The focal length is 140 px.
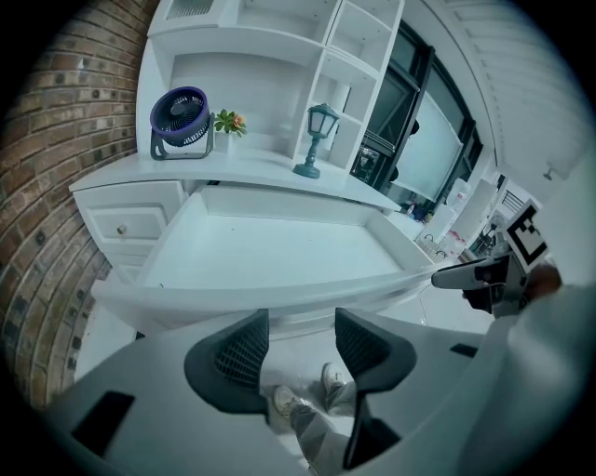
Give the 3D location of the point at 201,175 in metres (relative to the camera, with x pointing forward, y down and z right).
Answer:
(0.220, -0.122, -0.182)

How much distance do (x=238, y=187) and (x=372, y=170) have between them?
1.66m

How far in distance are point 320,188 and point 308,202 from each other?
0.08 metres

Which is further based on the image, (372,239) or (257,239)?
(372,239)

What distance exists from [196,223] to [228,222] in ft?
0.28

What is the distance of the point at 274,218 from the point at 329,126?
0.871 feet

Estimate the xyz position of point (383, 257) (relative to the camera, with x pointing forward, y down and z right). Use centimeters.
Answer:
(32.3, 4.5, 21.0)

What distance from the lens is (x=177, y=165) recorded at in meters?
0.23

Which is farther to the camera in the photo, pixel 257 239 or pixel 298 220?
pixel 298 220

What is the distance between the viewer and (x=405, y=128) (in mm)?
1014

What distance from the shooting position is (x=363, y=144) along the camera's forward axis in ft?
3.65

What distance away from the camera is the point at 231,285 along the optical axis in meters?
0.16

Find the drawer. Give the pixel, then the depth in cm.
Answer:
(271, 250), 23.2 cm

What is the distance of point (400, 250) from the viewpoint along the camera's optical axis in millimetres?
354

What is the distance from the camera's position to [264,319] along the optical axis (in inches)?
3.36

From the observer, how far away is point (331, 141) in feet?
2.48

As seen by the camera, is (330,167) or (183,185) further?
(330,167)

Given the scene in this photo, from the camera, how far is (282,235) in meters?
0.29
